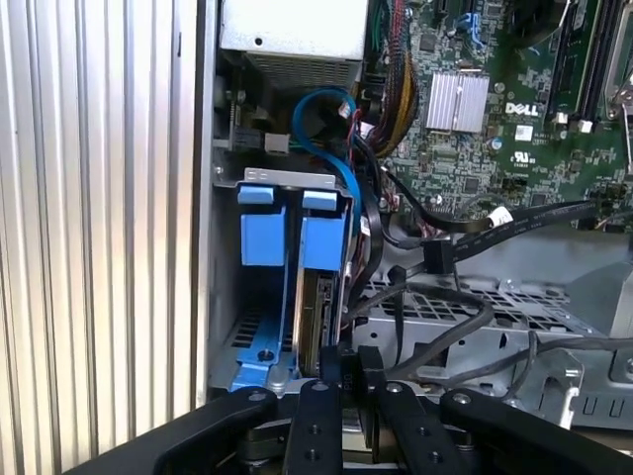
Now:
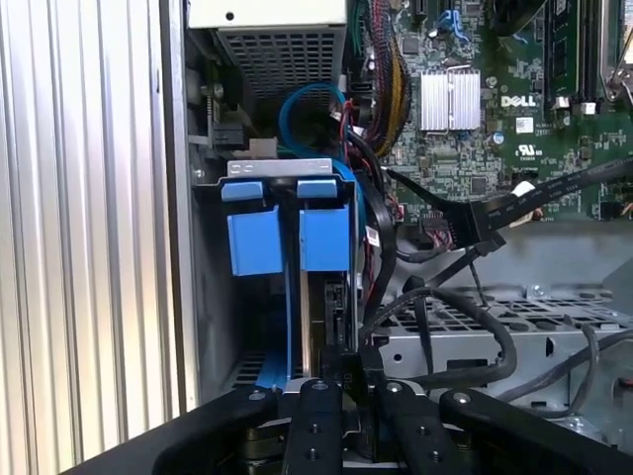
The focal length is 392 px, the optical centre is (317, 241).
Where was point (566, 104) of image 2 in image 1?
[564, 120]
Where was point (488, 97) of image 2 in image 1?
[494, 102]
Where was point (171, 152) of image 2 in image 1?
[198, 159]
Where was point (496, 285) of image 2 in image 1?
[473, 275]
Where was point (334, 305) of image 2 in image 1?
[324, 296]
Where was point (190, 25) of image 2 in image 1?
[222, 46]
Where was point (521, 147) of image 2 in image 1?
[517, 154]
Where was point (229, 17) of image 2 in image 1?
[258, 42]
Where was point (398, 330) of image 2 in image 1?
[377, 311]
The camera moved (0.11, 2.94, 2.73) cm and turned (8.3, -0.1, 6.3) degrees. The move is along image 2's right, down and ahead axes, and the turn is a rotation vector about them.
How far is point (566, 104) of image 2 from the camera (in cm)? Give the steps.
In image 1: (564, 120)
Lens distortion: small
Corrected for the turn = (564, 120) rotated by (-8.3, 0.1, -6.3) degrees = (544, 155)
Shift in y = 155 - 104 = 51 px
Pixels from centre = 155 - 241 = -86 px
Depth = (focal length * move down - pixels from centre * move ahead) / shift = (392 * 2.94 - (-86) * 2.73) / 51 = (1152.48 - (-234.78)) / 51 = 1387.26 / 51 = 27.2 cm
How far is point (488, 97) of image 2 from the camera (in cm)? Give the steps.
In image 1: (494, 102)
Lens distortion: small
Corrected for the turn = (494, 102) rotated by (-8.3, 0.1, -6.3) degrees = (475, 146)
Shift in y = 146 - 97 = 49 px
Pixels from centre = 146 - 241 = -95 px
Depth = (focal length * move down - pixels from centre * move ahead) / shift = (392 * 2.94 - (-95) * 2.73) / 49 = (1152.48 - (-259.35)) / 49 = 1411.83 / 49 = 28.8 cm
